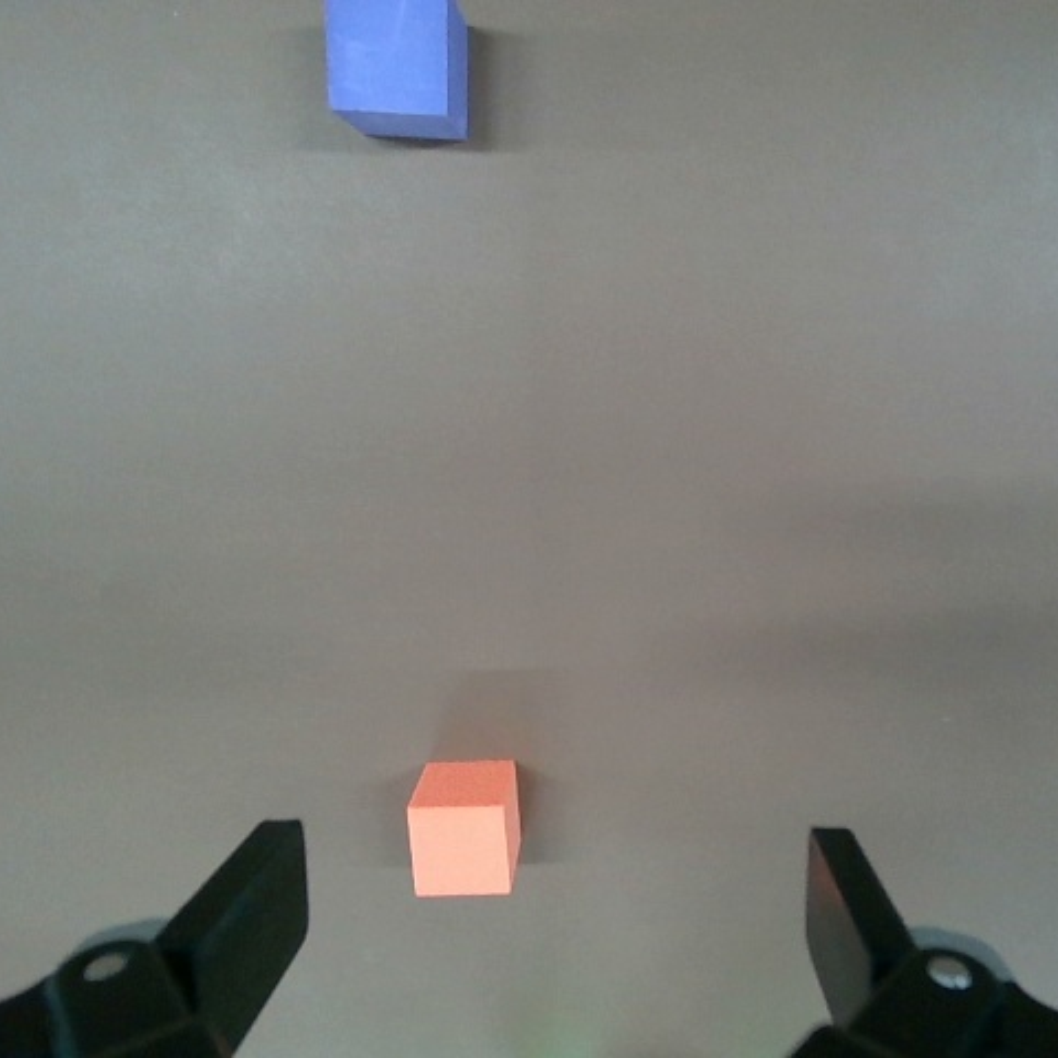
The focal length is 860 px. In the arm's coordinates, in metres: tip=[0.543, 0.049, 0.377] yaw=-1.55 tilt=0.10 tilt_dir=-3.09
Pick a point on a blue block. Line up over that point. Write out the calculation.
Blue block: pixel (397, 54)
Spot straight below the gripper: (594, 498)
Error right in the picture ≈ -0.091 m
Error up in the picture ≈ 0.234 m
Picture right, in the arm's axes = (cos(yaw), sin(yaw)) = (cos(-1.55), sin(-1.55)) = (0.021, -1.000)
Picture up, in the arm's axes = (-sin(yaw), cos(yaw)) = (1.000, 0.021)
Move = error right × picture right + error up × picture up = -0.091 × (0.021, -1.000) + 0.234 × (1.000, 0.021) = (0.232, 0.096) m
Goal = tip + move = (0.543, 0.049) + (0.232, 0.096) = (0.775, 0.145) m
Length of the move = √(0.232² + 0.096²) = 0.251 m
Lined up before the move (within 0.02 m)? 0.251 ≥ 0.02, so no
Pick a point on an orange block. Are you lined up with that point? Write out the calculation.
Orange block: pixel (466, 825)
Spot straight below the gripper: (594, 498)
Error right in the picture ≈ -0.081 m
Error up in the picture ≈ -0.193 m
Picture right, in the arm's axes = (cos(yaw), sin(yaw)) = (cos(-1.55), sin(-1.55)) = (0.021, -1.000)
Picture up, in the arm's axes = (-sin(yaw), cos(yaw)) = (1.000, 0.021)
Move = error right × picture right + error up × picture up = -0.081 × (0.021, -1.000) + (-0.193) × (1.000, 0.021) = (-0.195, 0.077) m
Goal = tip + move = (0.543, 0.049) + (-0.195, 0.077) = (0.348, 0.126) m
Length of the move = √((-0.195)² + 0.077²) = 0.210 m
Lined up (within 0.02 m)? 0.210 ≥ 0.02, so no
